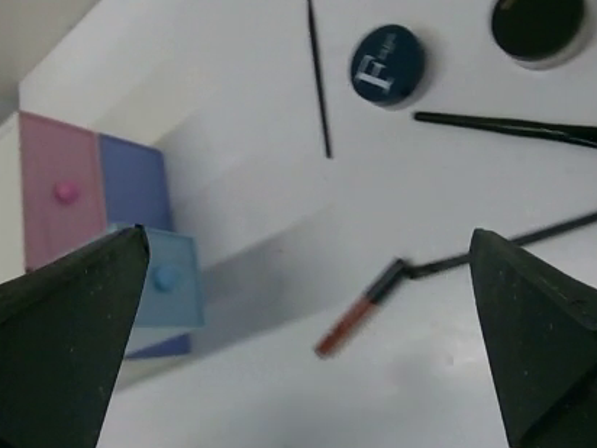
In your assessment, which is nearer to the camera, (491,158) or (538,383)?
(538,383)

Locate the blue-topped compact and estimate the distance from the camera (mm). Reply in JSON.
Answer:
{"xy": [389, 64], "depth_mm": 428}

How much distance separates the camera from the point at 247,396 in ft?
1.678

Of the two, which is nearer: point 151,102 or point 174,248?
point 174,248

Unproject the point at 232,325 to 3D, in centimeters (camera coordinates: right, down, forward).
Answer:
(-6.0, 9.2, 53.5)

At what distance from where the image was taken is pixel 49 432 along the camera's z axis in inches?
4.24

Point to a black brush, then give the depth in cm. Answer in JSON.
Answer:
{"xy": [547, 132], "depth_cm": 36.3}

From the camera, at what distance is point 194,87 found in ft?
2.029

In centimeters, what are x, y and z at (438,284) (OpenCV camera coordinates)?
(10.0, 4.3, 40.9)

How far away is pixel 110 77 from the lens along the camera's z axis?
0.735 m

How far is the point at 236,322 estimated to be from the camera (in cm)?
53.1

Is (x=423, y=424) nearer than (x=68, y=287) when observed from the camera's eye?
No

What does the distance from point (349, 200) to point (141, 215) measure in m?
0.230

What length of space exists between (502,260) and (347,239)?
1.116 ft

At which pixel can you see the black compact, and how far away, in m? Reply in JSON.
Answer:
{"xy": [538, 16], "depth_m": 0.356}

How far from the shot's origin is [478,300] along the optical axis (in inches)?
5.66

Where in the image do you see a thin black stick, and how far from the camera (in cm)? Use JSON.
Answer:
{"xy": [318, 76], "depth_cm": 50.5}

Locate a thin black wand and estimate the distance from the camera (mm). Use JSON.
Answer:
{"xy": [590, 218], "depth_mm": 345}

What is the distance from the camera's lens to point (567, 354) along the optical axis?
91mm

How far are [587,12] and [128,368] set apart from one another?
0.541 meters

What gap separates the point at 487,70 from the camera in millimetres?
402

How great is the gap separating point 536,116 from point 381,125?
125 mm

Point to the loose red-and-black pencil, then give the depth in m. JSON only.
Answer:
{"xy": [358, 315], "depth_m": 0.441}
